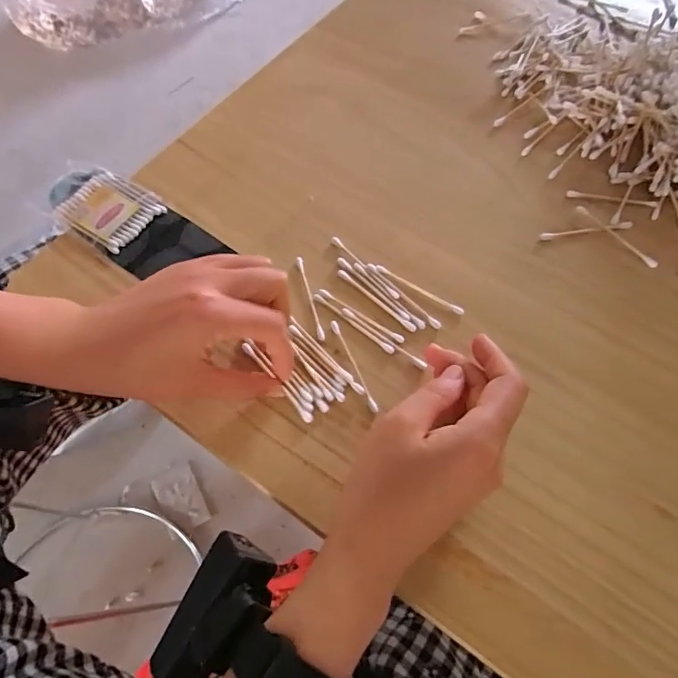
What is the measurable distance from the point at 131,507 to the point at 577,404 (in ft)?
2.474

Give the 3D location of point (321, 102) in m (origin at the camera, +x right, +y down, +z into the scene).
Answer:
(-0.017, -0.223, 0.452)

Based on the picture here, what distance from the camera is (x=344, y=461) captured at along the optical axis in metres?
0.293

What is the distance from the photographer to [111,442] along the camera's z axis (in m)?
0.863

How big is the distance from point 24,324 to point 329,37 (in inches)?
16.36

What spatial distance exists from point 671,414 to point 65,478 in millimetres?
890

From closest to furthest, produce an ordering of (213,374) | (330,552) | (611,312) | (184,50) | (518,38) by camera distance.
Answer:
(330,552)
(213,374)
(611,312)
(518,38)
(184,50)

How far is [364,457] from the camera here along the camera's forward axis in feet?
0.807

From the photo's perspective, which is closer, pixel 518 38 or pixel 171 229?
pixel 171 229

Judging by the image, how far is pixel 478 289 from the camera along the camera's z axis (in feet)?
1.137

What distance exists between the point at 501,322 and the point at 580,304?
0.198ft

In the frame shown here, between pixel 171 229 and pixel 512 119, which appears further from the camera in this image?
pixel 512 119

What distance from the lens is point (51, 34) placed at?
1331 mm

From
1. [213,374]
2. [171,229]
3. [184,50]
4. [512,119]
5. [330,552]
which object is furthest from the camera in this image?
[184,50]

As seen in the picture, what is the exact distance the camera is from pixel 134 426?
0.872 m

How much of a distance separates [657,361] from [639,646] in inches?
6.72

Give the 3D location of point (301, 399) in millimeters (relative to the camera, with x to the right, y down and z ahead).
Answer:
(-24, 39, 310)

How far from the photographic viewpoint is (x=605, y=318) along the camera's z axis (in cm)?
33.5

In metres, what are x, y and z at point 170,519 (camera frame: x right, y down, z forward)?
(-0.281, 0.301, 0.798)

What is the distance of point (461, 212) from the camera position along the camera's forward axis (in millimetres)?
384

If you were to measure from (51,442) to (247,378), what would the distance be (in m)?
0.288

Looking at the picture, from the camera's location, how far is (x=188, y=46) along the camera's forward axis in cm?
141.5

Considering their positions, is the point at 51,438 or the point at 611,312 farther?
the point at 51,438
